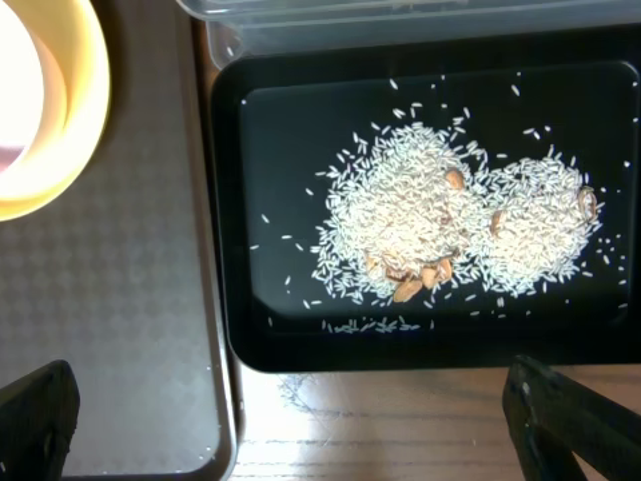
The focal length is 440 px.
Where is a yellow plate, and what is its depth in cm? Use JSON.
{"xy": [62, 20], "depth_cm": 27.6}
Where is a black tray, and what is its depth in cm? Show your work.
Pixel: (616, 80)
Edge pixels: (459, 40), (468, 365)
Size in the image = √((468 - 459)² + (365 - 40)²) = 325 px
Actual size ≈ 19.4 cm
Depth = focal length × actual size / size in the image = 440 × 19.4 / 325 = 26.3 cm
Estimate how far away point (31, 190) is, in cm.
29.9
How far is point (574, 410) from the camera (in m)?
0.070
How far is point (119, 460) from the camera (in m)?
0.327
